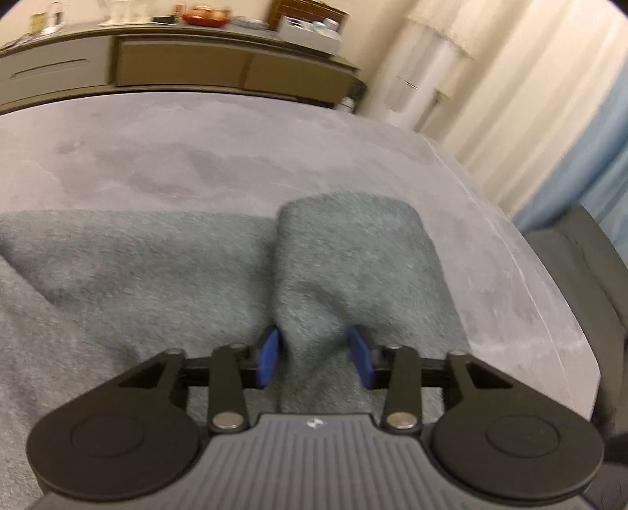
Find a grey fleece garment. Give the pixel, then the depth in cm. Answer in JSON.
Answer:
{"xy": [157, 274], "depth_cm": 17.2}

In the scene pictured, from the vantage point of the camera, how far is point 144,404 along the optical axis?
2.41 inches

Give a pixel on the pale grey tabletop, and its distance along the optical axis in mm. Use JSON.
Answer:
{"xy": [196, 157], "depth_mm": 265}

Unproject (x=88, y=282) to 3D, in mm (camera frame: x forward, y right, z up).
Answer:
(145, -145, -9)

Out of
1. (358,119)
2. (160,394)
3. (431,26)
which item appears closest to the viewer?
(160,394)

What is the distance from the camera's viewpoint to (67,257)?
0.478 feet

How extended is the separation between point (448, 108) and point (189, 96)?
1.589 m

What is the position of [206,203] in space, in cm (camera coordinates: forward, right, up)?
(23.2, -9.3, 5.4)

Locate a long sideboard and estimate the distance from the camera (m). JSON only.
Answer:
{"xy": [176, 74], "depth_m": 0.889}

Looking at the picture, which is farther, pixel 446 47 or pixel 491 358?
pixel 446 47

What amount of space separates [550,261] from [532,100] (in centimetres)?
93.7

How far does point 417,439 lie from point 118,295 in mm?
176

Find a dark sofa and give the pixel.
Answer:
[581, 282]

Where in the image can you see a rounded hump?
(353, 243)

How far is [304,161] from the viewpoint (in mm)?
334

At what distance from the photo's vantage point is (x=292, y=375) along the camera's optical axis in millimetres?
148

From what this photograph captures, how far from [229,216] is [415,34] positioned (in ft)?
5.211

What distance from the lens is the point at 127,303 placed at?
15.2 centimetres

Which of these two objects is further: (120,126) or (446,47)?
(446,47)

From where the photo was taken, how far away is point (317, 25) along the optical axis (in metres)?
0.992

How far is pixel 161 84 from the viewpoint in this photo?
35.34 inches

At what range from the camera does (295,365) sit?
14.7cm
